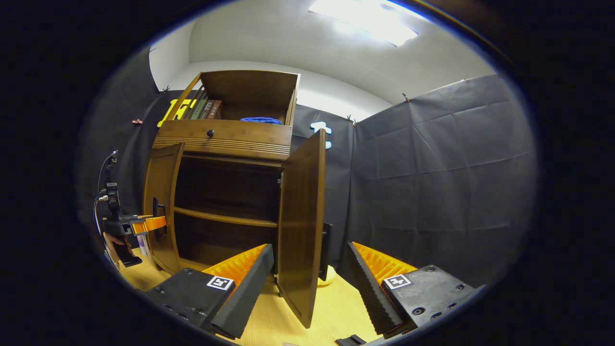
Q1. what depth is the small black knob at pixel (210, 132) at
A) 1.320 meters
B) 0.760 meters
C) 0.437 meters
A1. C) 0.437 meters

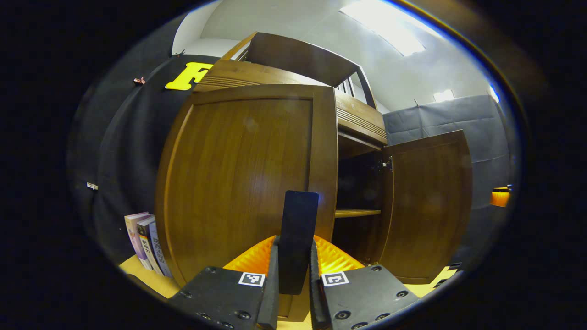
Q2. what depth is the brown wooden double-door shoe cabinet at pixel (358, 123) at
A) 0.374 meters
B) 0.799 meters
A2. A) 0.374 meters

